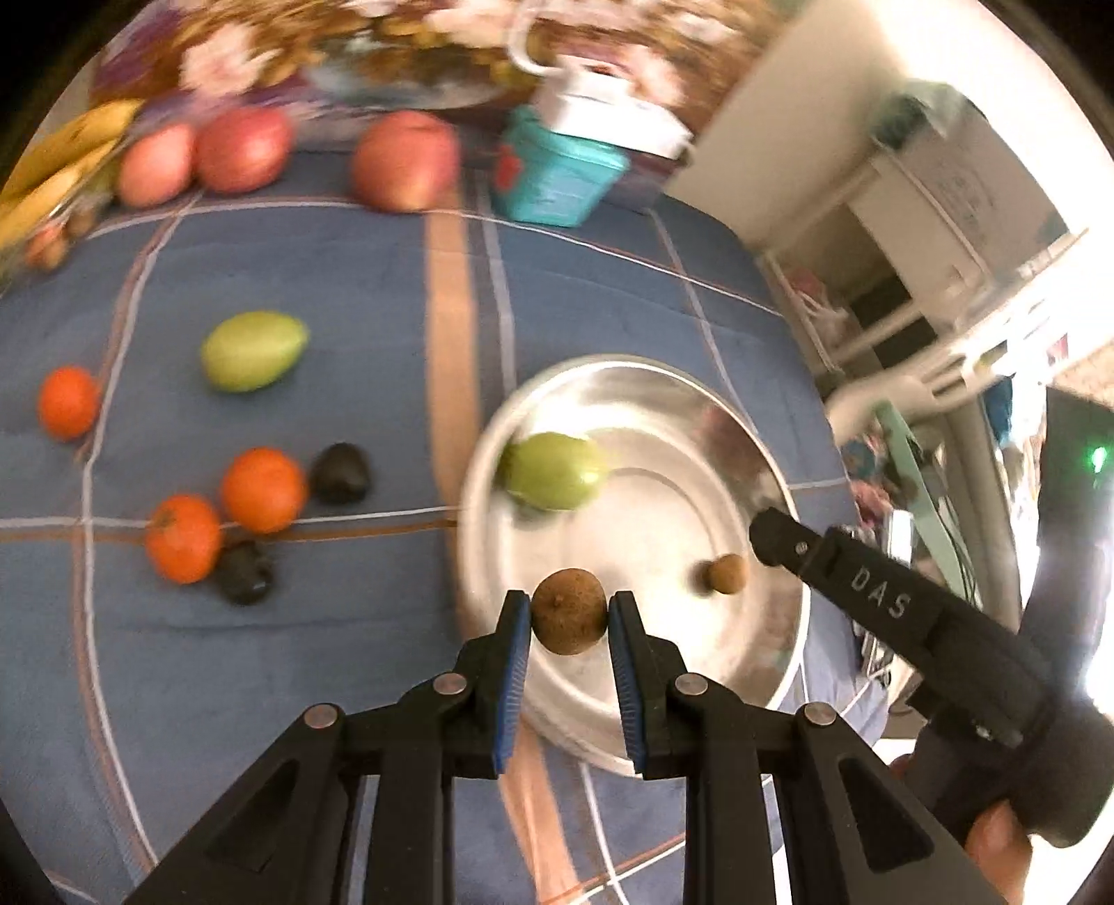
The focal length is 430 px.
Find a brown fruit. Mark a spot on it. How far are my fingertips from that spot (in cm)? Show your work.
Where the fingertips would meet: at (562, 600), depth: about 13.1 cm
Brown fruit: at (569, 611), depth: about 11.7 cm
Ahead = object depth - fingertip depth = 11.7 - 13.1 = -1.4 cm
Right of the fingertips: about 0.2 cm
Down from the fingertips: about 0.0 cm
Distance = sqrt(ahead^2 + right^2 + down^2) = sqrt((-1.4)^2 + 0.2^2 + 0.0^2) = 1.4 cm
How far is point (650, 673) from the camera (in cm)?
7.8
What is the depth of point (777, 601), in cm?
25.9
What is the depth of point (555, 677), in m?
0.192
